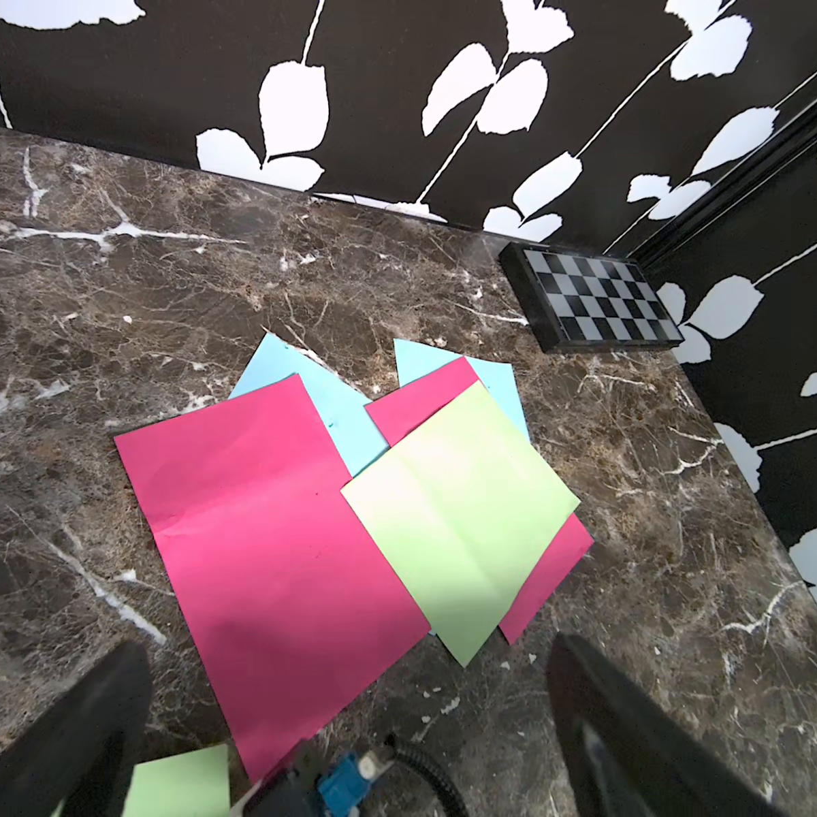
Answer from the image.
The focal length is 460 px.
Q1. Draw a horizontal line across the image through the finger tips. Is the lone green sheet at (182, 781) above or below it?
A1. below

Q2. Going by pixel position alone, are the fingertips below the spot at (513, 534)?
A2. yes

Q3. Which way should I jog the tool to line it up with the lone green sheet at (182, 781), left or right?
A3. left

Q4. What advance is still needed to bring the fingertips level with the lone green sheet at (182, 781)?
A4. 0.027 metres

